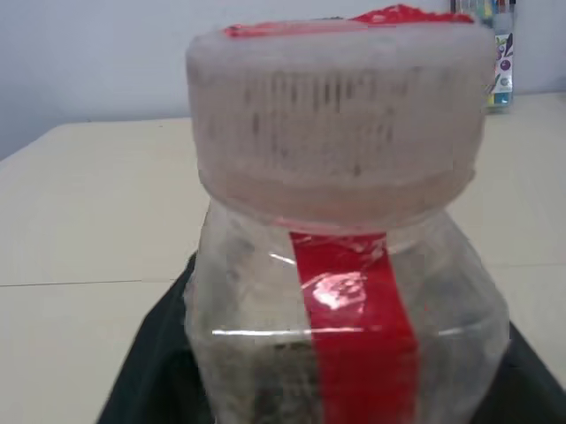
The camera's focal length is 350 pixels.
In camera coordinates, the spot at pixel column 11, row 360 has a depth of 0.213 metres.
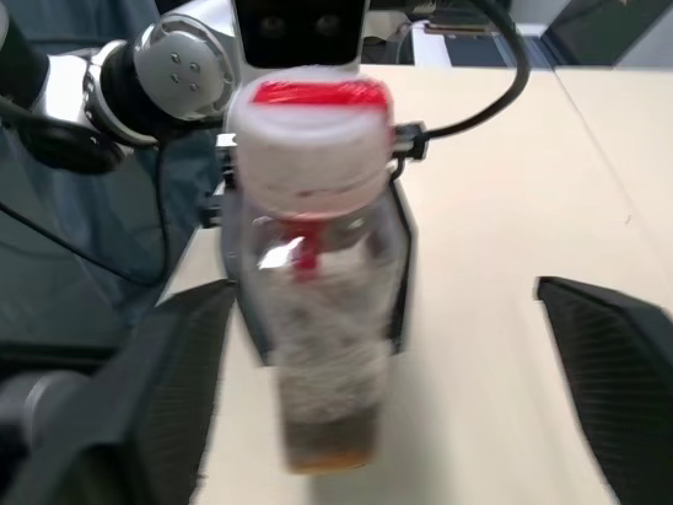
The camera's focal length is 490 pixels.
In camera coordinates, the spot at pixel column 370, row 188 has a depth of 0.111 metres.
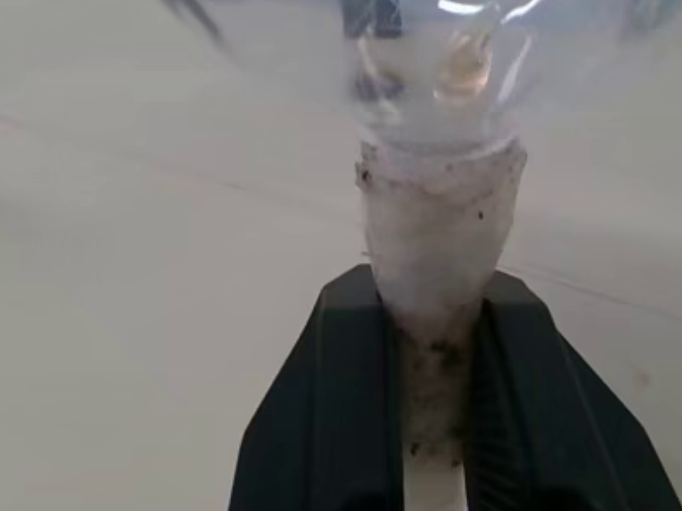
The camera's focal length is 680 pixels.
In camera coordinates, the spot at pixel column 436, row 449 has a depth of 0.084 metres.
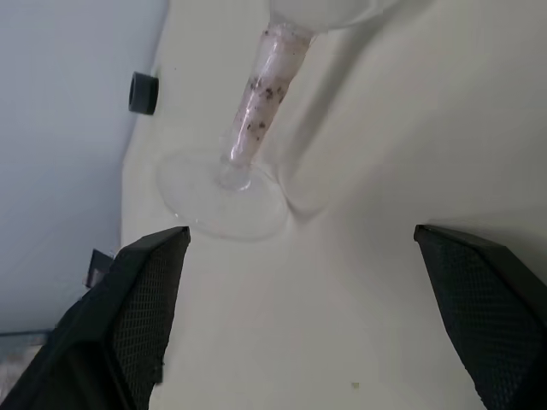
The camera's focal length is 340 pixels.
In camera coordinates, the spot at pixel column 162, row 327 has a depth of 0.078 metres.
